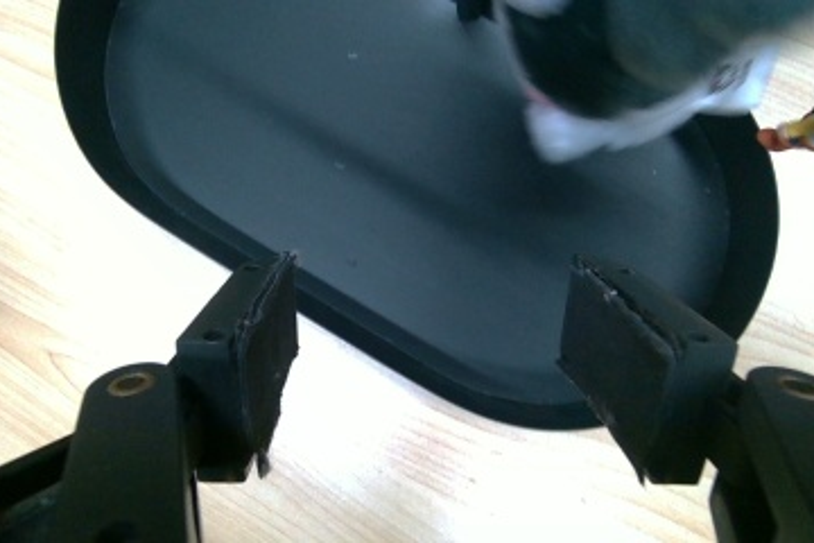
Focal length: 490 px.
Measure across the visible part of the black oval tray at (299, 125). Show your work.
True size: about 29.2 cm
Edges: (56, 49), (750, 318)
Size in the image = sqrt((750 - 56)^2 + (318 - 49)^2) = 744 px
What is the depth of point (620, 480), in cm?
20.8
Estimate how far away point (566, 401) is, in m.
0.209
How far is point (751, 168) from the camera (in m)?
0.180
